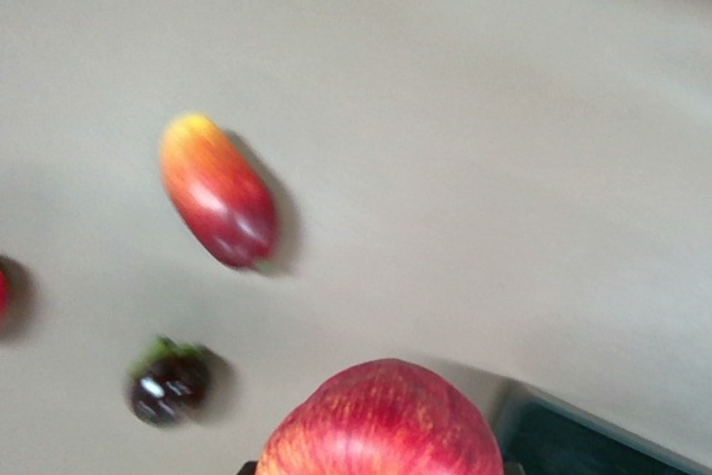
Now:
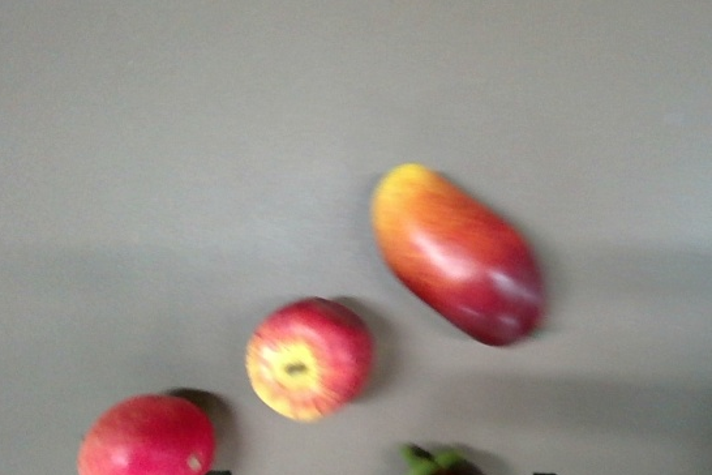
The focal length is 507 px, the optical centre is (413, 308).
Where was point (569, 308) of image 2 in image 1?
[308, 263]
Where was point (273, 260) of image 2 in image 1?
[97, 168]
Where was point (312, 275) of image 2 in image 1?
[125, 189]
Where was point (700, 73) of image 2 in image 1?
[436, 118]
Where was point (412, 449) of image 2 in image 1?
[168, 344]
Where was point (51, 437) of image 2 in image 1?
out of view
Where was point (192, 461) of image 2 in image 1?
out of view
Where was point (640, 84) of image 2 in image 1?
[395, 113]
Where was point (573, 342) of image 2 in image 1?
[306, 290]
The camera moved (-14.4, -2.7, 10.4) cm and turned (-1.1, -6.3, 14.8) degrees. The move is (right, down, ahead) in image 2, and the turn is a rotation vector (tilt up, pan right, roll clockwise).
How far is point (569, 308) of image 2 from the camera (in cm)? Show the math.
Same point in image 1: (308, 263)
Lens distortion: small
Without the rotation = (308, 263) rotated by (1.1, 6.3, -14.8) degrees = (355, 275)
Parallax in x = 355 − 569 = -214 px
Pixels from centre = 355 − 413 = -58 px
Depth = (focal length × move right − pixels from centre × move ahead) / parallax = (507 × (-14.4) − (-58) × 10.4) / (-214) = (-7300.8 − (-603.2)) / (-214) = -6697.6 / (-214) = 31.3 cm
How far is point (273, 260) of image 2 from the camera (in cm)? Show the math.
Same point in image 1: (97, 168)
Lens distortion: small
Without the rotation = (97, 168) rotated by (1.1, 6.3, -14.8) degrees = (144, 240)
Parallax in x = 144 − 273 = -129 px
Pixels from centre = 144 − 413 = -269 px
Depth = (focal length × move right − pixels from centre × move ahead) / parallax = (507 × (-14.4) − (-269) × 10.4) / (-129) = (-7300.8 − (-2797.6)) / (-129) = -4503.2 / (-129) = 34.9 cm
